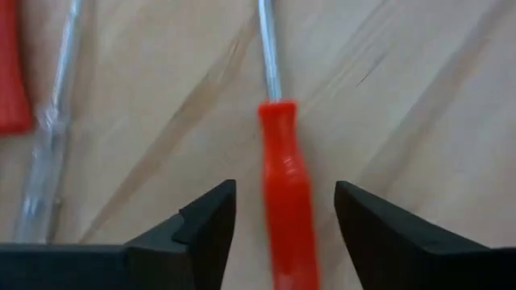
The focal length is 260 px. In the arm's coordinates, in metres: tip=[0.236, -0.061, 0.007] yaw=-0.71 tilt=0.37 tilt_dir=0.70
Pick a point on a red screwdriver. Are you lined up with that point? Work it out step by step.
Red screwdriver: pixel (284, 193)
Where the gripper would land: (284, 192)
Offset right in the image ≈ 0.001 m
Offset up in the image ≈ -0.001 m
Image right, in the arm's axes = (cos(yaw), sin(yaw)) = (cos(-0.71), sin(-0.71)) = (0.758, -0.652)
Image up, in the arm's axes = (-sin(yaw), cos(yaw)) = (0.652, 0.758)
Move = offset right * image right + offset up * image up = 0.001 * (0.758, -0.652) + (-0.001) * (0.652, 0.758) = (0.000, -0.001) m
Target = tip + move = (0.236, -0.061) + (0.000, -0.001) = (0.236, -0.062) m
Length of the move = sqrt(0.000^2 + (-0.001)^2) = 0.001 m
Lined up (within 0.02 m)? 0.001 < 0.02, so yes
